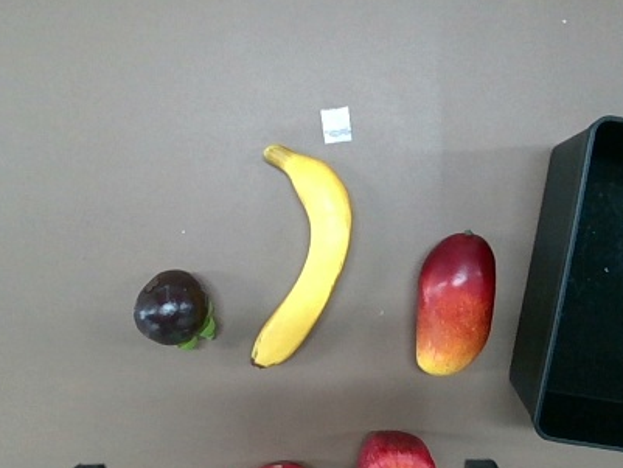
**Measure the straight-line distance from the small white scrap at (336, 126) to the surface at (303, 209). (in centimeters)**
7.7cm

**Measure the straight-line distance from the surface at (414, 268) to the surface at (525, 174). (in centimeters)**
12.8cm

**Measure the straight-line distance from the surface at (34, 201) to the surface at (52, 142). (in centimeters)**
5.4cm

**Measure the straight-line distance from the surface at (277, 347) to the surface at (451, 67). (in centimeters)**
28.2cm

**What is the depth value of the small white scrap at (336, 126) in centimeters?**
52.6cm

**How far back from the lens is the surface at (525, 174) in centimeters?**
52.4cm

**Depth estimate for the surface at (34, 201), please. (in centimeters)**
53.7cm

